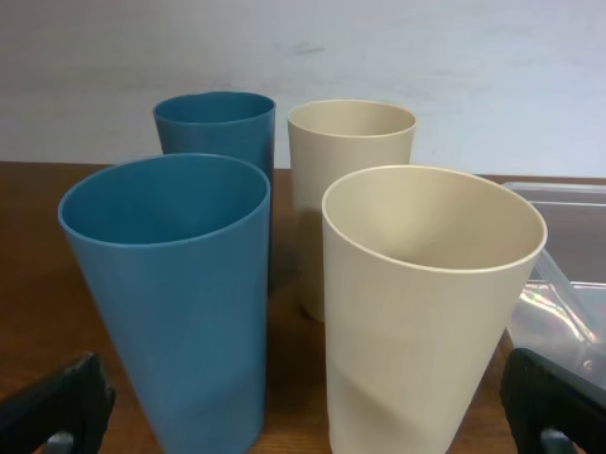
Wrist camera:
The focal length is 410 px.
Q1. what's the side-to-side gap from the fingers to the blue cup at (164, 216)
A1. Close to 81 mm left.

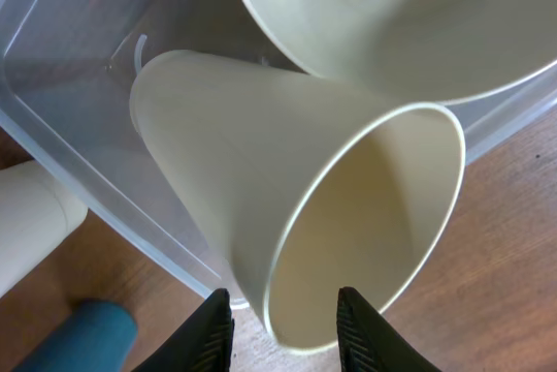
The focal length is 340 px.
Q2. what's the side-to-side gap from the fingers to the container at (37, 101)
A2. Close to 136 mm left.

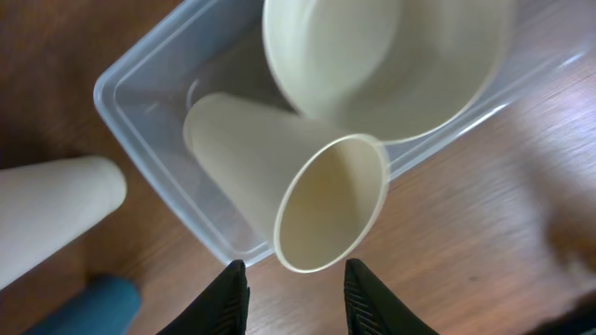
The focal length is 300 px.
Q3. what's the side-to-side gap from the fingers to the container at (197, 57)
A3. Close to 101 mm left.

